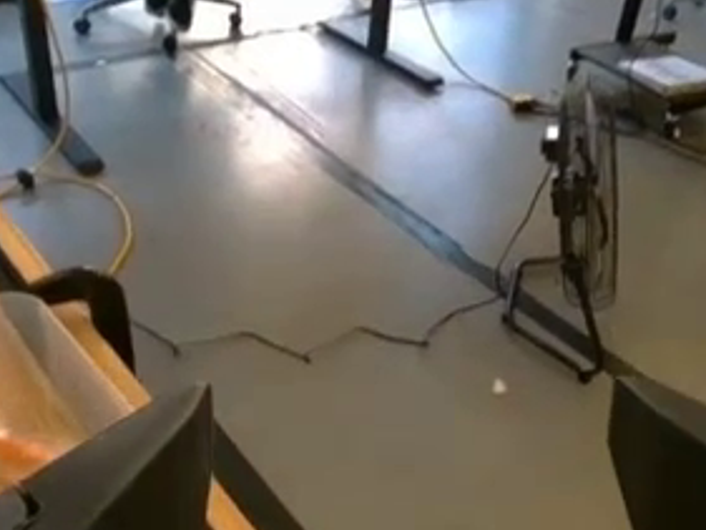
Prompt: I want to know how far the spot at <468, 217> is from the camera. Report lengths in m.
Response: Around 2.40 m

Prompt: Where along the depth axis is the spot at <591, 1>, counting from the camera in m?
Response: Around 4.24 m

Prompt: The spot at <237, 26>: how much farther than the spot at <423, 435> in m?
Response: Around 1.75 m

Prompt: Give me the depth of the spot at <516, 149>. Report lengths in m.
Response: Around 2.81 m

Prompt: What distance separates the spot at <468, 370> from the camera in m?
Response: Around 1.85 m

